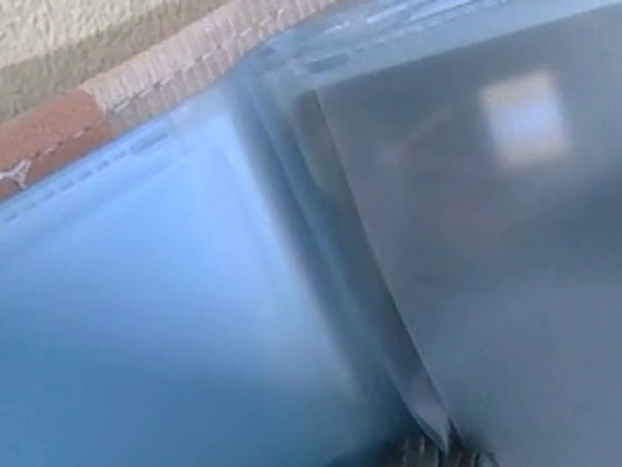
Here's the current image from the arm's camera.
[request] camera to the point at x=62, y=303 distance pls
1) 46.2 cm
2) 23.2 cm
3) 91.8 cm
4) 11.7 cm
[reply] 4)
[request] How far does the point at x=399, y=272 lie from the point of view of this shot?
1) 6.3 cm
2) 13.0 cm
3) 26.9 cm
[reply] 2)
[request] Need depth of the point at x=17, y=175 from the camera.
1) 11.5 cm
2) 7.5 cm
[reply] 1)
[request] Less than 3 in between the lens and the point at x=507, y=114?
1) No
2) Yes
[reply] 1)
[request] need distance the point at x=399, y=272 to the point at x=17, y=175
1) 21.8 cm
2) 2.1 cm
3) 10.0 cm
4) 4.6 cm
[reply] 4)
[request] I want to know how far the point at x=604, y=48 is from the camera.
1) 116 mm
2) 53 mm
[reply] 1)
